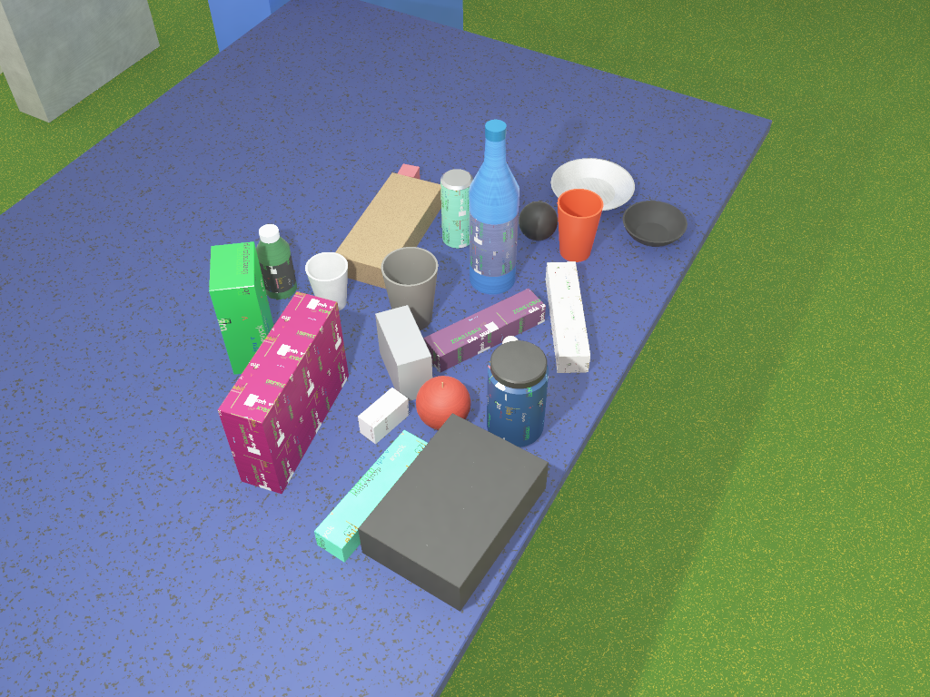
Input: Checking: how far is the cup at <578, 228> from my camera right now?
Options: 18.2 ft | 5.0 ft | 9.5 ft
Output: 5.0 ft
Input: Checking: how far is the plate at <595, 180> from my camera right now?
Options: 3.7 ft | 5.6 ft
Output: 5.6 ft
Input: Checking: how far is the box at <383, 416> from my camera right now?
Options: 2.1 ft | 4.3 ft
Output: 4.3 ft
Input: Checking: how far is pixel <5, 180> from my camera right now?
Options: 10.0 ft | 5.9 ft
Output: 10.0 ft
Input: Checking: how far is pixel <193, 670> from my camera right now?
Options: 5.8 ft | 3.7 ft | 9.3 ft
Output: 3.7 ft
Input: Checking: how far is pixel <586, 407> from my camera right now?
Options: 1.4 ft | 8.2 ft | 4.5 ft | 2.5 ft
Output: 4.5 ft
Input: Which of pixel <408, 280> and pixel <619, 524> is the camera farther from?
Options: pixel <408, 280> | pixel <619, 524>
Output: pixel <619, 524>
